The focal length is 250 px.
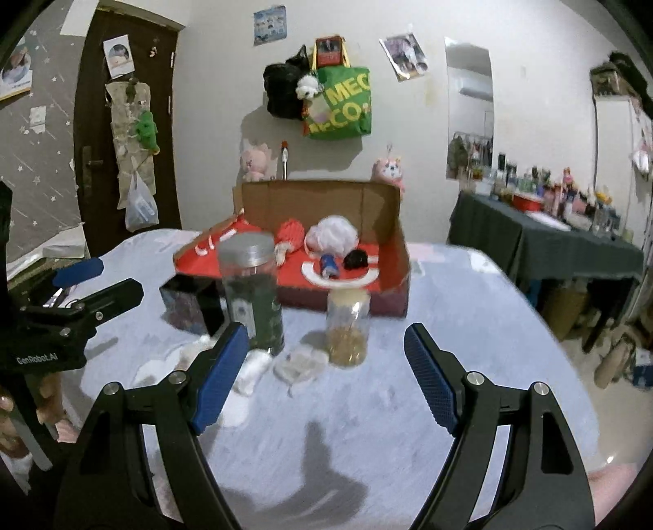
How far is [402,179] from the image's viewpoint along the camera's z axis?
49.61 inches

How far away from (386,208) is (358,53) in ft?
3.75

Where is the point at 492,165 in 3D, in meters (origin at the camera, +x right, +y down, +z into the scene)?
(0.969, -0.548, 1.144)

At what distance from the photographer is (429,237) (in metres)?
1.40

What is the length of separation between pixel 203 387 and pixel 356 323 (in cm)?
17.4

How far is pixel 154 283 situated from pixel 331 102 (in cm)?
104.8

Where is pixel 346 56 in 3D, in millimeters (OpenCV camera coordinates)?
(110, -1005, 942)

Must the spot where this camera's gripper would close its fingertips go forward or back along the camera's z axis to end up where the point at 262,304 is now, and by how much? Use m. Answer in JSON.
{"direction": "forward", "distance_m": 0.101}

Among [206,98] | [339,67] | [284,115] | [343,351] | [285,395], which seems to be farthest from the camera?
[206,98]

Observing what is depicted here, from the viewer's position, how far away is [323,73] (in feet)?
3.14

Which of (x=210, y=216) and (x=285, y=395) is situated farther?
(x=210, y=216)

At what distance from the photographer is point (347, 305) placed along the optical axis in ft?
0.72

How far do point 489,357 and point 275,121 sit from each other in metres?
1.45

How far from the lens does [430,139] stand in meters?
1.17

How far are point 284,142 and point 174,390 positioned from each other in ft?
4.65

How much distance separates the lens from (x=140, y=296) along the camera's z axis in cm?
13.3

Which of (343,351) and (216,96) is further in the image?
(216,96)

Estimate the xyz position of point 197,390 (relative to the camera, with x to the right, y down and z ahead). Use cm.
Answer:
(-4.0, 4.1, 6.4)

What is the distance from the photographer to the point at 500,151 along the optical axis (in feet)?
3.60

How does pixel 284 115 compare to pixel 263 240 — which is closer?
pixel 263 240

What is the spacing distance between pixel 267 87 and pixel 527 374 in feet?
4.45

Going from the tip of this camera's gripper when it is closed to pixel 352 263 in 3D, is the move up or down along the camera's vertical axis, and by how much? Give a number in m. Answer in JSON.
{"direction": "up", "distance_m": 0.032}

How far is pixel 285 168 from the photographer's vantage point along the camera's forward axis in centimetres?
130.1

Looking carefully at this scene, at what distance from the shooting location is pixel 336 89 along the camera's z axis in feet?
3.18

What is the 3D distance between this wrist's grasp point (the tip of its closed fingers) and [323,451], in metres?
0.12

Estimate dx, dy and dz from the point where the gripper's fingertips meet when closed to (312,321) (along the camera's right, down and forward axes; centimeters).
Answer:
(-1.6, 4.1, 18.6)

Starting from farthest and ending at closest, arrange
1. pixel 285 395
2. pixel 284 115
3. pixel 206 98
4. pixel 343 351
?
1. pixel 206 98
2. pixel 284 115
3. pixel 343 351
4. pixel 285 395
